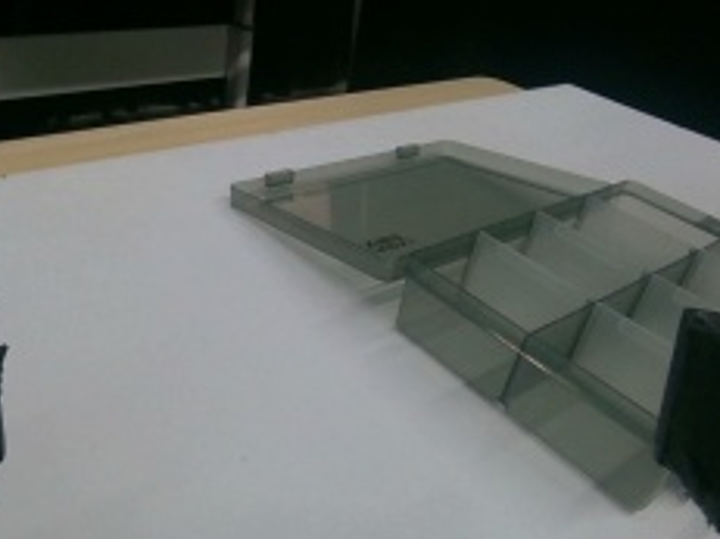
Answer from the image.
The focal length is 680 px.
larger camera distance the spot at x=465, y=119 or the spot at x=123, y=431: the spot at x=465, y=119
camera-to-spot at x=419, y=353 distance: 31.0 cm
depth reading for the spot at x=481, y=281: 33.6 cm
depth to the spot at x=163, y=300: 30.3 cm
lens-to-spot at x=29, y=534 distance: 19.1 cm
